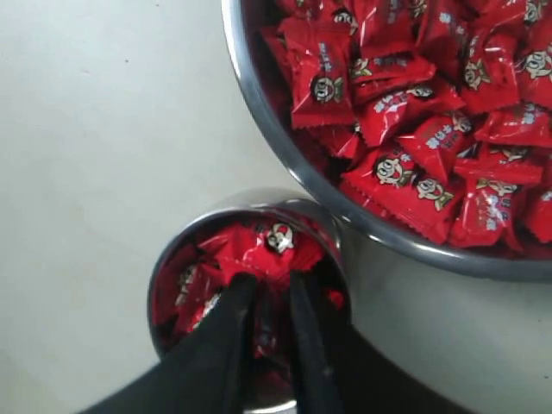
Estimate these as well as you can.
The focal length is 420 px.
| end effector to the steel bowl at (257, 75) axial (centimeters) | 7.8 |
